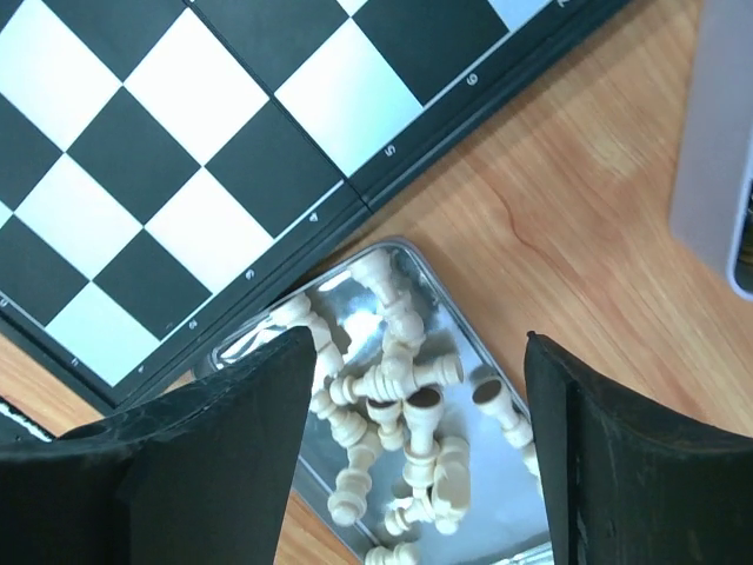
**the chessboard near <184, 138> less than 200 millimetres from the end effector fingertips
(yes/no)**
Yes.

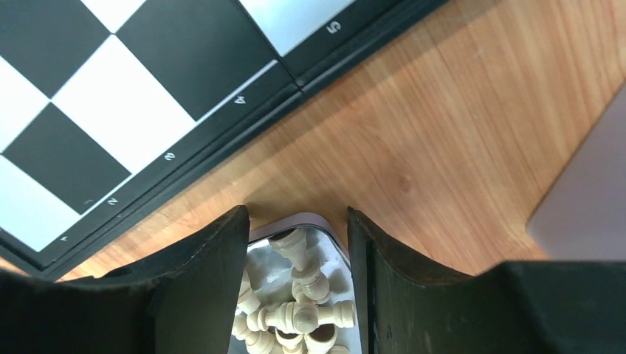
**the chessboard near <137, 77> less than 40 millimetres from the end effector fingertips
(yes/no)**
No.

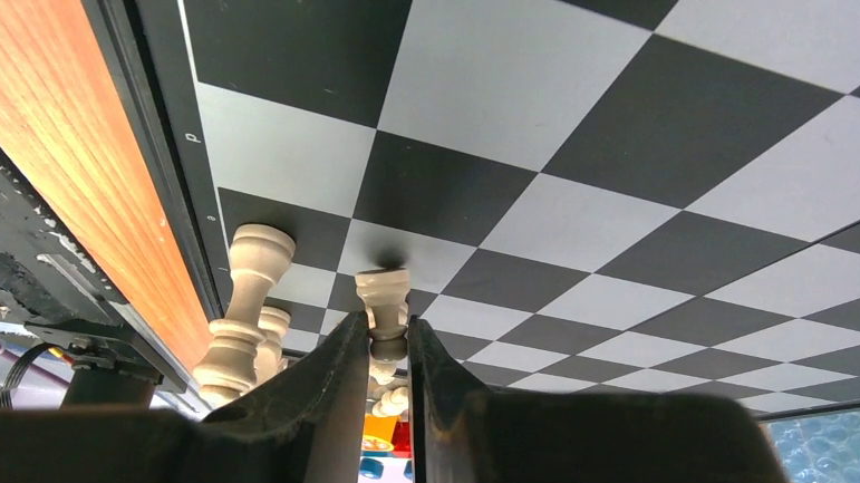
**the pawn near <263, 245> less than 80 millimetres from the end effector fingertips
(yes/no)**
Yes.

